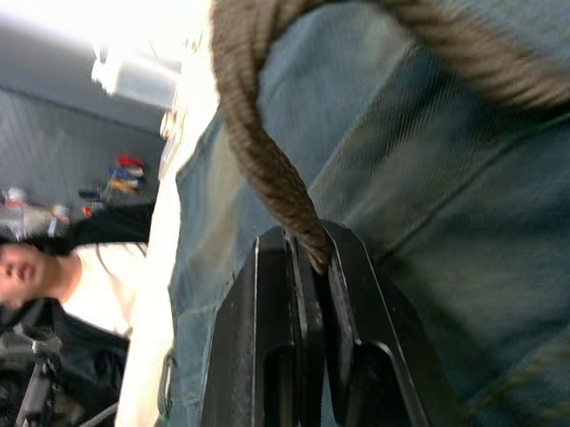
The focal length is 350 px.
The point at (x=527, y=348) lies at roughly 3in from the camera.
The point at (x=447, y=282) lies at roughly 3in from the camera.
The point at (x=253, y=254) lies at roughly 3in from the camera.
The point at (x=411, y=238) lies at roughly 4in from the camera.
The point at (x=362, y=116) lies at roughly 4in from the camera.
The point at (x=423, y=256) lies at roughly 4in from the camera.
